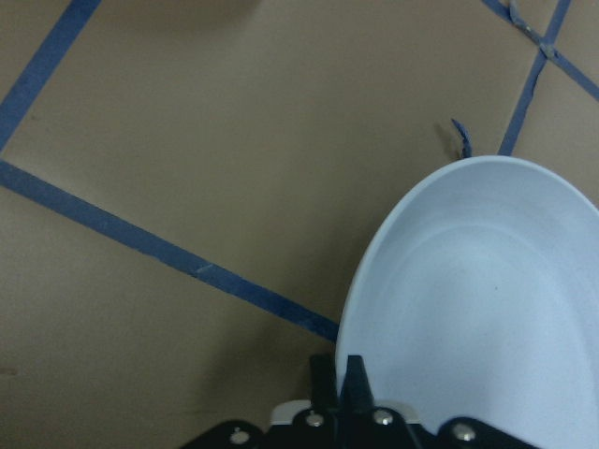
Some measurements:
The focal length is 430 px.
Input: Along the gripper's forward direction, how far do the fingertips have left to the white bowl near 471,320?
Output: It's 5.3 centimeters.
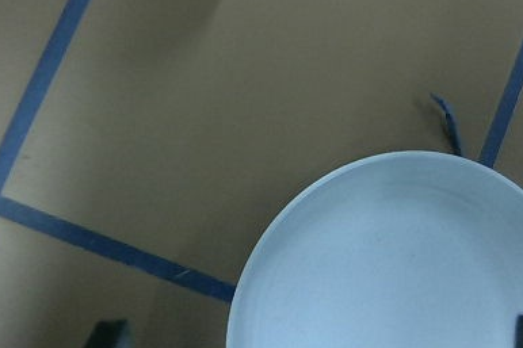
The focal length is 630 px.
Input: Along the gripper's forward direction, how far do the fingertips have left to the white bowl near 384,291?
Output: It's 18.3 centimeters.
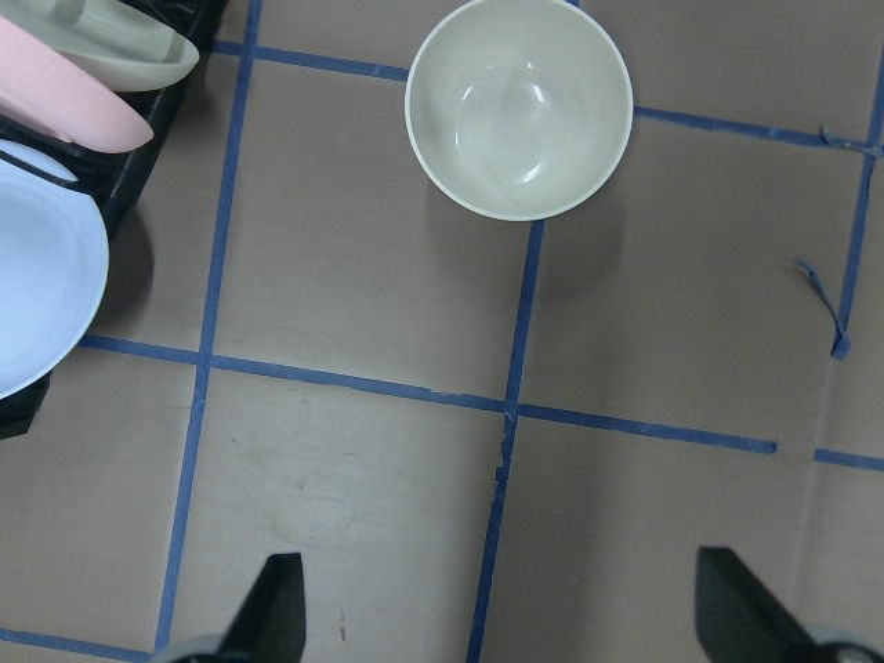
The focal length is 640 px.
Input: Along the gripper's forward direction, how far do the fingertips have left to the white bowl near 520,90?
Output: It's 34.6 centimeters.
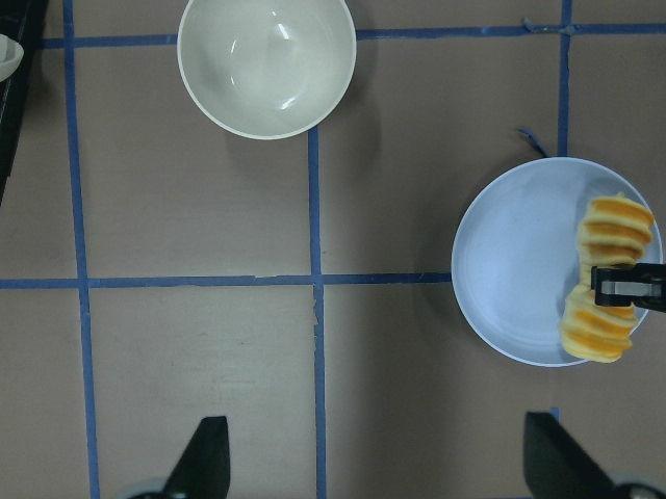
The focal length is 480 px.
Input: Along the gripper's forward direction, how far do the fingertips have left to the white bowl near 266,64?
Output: It's 32.9 centimeters.
